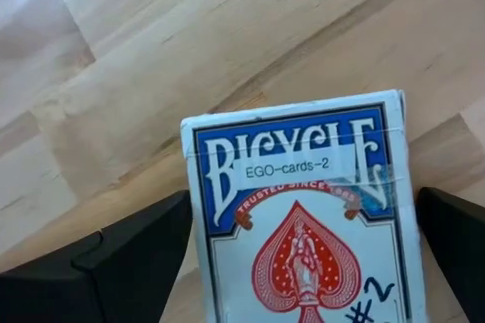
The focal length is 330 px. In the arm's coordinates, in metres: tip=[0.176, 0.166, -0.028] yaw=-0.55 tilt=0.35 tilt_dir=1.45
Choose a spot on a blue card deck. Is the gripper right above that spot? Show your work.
Blue card deck: pixel (308, 241)
Where the gripper would land: (310, 202)
Offset right in the picture ≈ 0.001 m
Offset up in the picture ≈ -0.007 m
Picture right, in the arm's axes = (cos(yaw), sin(yaw)) = (cos(-0.55), sin(-0.55)) = (0.853, -0.523)
Picture up, in the arm's axes = (-sin(yaw), cos(yaw)) = (0.523, 0.853)
Move = offset right · picture right + offset up · picture up = 0.001 · (0.853, -0.523) + (-0.007) · (0.523, 0.853) = (-0.003, -0.006) m
New position = tip + move = (0.176, 0.166) + (-0.003, -0.006) = (0.173, 0.160) m
Distance to move = √((-0.003)² + (-0.006)²) = 0.007 m
Lined up (within 0.02 m)? 0.007 < 0.02, so yes
